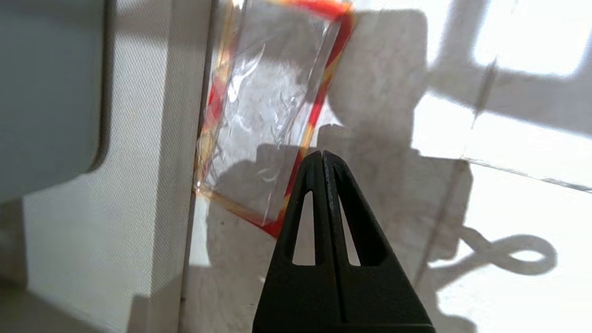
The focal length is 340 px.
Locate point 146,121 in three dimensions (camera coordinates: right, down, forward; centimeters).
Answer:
(-7.9, -2.4, 18.1)

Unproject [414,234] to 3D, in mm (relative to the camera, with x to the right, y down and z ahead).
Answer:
(62, 36, 181)

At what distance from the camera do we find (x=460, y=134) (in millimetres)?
166

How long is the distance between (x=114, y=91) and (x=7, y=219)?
0.433ft

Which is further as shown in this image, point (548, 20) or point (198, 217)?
point (198, 217)

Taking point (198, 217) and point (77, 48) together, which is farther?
point (198, 217)

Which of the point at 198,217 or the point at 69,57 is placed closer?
the point at 69,57

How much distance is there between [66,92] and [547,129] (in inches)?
8.69

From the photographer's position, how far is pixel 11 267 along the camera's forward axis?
0.236 meters

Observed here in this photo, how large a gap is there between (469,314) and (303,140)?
0.417 feet

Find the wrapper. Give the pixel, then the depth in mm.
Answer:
(265, 114), 195 mm

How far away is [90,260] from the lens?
0.693ft

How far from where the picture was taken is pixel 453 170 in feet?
0.556

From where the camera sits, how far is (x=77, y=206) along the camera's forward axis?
0.674ft

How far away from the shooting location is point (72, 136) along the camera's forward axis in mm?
171

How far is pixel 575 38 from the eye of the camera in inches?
5.74

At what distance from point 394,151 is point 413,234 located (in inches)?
1.78

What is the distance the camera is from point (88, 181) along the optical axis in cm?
20.0
